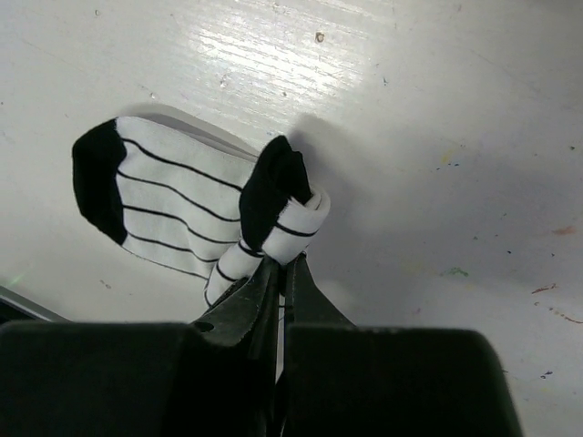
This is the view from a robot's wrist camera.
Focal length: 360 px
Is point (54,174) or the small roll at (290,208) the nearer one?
small roll at (290,208)
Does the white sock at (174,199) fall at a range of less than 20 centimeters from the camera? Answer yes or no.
Yes
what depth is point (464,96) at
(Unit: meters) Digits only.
0.108
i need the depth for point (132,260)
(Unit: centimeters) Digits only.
22.0
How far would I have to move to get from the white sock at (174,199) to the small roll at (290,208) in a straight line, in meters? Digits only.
0.067
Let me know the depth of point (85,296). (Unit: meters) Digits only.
0.269
